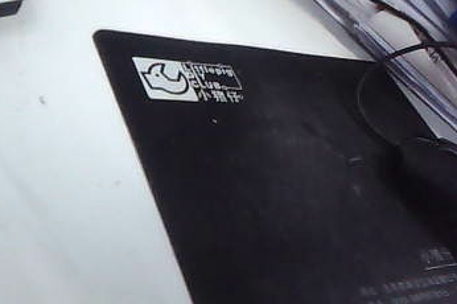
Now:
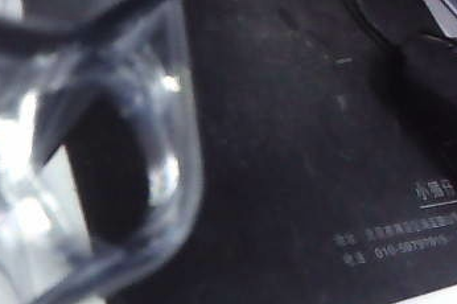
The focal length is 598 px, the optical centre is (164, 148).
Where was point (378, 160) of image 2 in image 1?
[389, 233]
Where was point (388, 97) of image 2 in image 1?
[393, 185]
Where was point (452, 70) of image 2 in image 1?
[440, 163]
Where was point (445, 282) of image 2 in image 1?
out of view
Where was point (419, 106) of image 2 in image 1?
[417, 191]
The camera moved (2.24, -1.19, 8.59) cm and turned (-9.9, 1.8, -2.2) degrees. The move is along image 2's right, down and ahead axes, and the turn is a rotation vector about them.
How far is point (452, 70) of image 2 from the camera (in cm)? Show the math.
In image 1: (440, 163)
Lens distortion: small
With the camera's turn undone = (440, 163) rotated by (9.9, -1.8, 2.2) degrees = (421, 70)
Disparity in x = 421 - 452 = -31 px
Pixels from centre = 421 - 164 = 257 px
Depth = (focal length * move right - pixels from centre * move ahead) / disparity = (598 * 2.24 - 257 * 8.59) / (-31) = (1339.52 - 2207.63) / (-31) = -868.11 / (-31) = 28.0 cm
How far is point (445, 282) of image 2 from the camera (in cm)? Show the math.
In image 1: out of view, so can't triangulate
Depth by eye ≈ 23.7 cm
